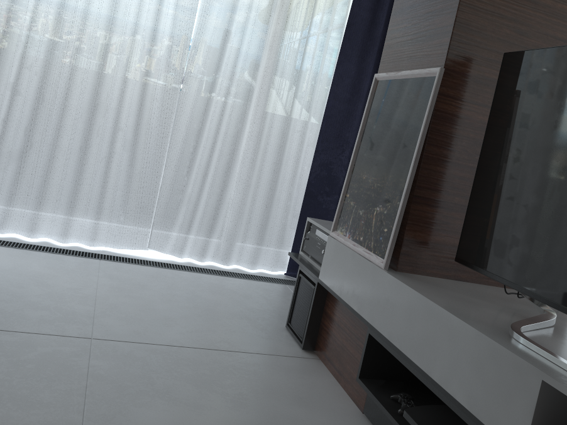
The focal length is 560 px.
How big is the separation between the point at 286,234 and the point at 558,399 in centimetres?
248

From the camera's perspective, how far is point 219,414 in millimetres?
1755

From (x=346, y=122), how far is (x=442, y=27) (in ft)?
5.47

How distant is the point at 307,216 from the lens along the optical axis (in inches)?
141

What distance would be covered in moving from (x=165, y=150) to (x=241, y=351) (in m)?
1.44

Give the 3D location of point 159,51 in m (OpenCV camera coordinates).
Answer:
(-0.72, -0.93, 3.16)

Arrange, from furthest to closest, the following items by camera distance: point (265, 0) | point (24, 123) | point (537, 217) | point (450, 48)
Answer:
1. point (265, 0)
2. point (24, 123)
3. point (450, 48)
4. point (537, 217)

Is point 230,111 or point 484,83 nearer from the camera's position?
point 484,83

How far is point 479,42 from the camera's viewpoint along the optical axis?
6.00 ft

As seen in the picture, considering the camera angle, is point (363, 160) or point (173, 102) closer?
point (363, 160)

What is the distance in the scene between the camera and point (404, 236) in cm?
189

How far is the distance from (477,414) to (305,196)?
2300 mm

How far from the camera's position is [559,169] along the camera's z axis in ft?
4.84

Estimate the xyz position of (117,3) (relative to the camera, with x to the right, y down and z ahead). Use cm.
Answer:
(-91, -115, 298)

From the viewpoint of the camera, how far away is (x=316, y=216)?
359 centimetres

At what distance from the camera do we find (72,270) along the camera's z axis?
2.78 m

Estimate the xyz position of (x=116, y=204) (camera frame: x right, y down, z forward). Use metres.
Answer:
(-0.97, -0.05, 3.25)

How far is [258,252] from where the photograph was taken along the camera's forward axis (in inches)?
138

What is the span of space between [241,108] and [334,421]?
6.54ft

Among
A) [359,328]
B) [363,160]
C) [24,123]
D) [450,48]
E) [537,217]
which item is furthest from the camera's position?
[24,123]

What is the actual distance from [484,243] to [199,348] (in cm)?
114

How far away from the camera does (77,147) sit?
10.2ft

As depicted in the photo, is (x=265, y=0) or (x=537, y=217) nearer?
(x=537, y=217)
